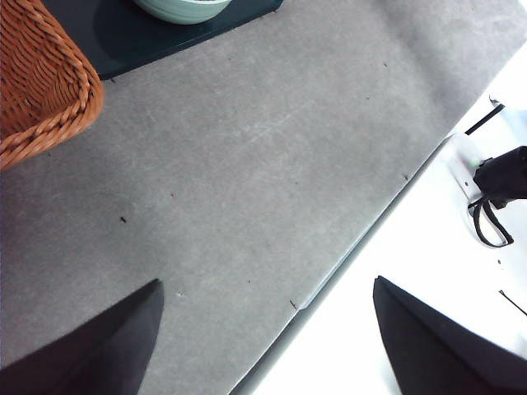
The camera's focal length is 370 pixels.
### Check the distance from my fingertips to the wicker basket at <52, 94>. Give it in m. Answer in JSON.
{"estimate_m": 0.226}

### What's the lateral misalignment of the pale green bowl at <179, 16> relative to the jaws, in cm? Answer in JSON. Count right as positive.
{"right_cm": -7.8}

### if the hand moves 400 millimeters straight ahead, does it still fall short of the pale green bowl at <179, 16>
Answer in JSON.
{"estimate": false}

